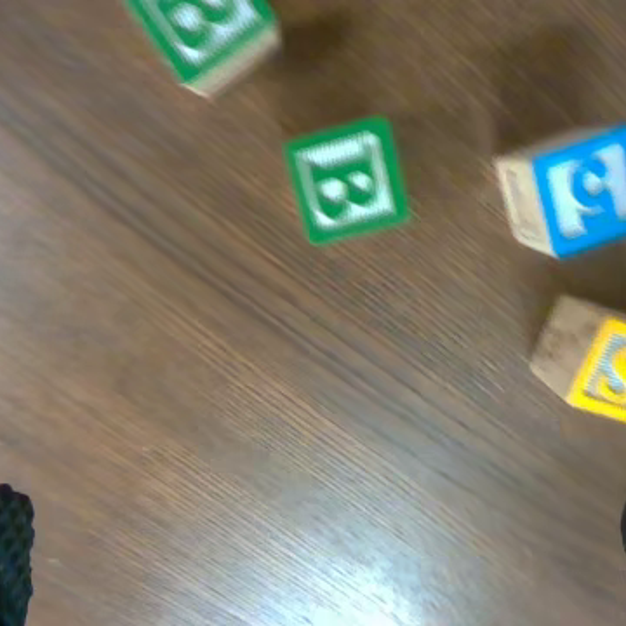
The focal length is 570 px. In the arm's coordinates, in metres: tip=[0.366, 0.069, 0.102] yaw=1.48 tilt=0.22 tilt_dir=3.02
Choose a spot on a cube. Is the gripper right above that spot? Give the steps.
Cube: pixel (609, 364)
Going straight down, the gripper lands at: (306, 334)
Error right in the picture ≈ 0.096 m
Error up in the picture ≈ -0.001 m
Picture right, in the arm's axes = (cos(yaw), sin(yaw)) = (cos(1.48), sin(1.48)) = (0.091, 0.996)
Picture up, in the arm's axes = (-sin(yaw), cos(yaw)) = (-0.996, 0.091)
Move = error right × picture right + error up × picture up = 0.096 × (0.091, 0.996) + (-0.001) × (-0.996, 0.091) = (0.010, 0.096) m
Target = tip + move = (0.366, 0.069) + (0.010, 0.096) = (0.376, 0.165) m
Length of the move = √(0.010² + 0.096²) = 0.097 m
Lined up (within 0.02 m)? 0.097 ≥ 0.02, so no
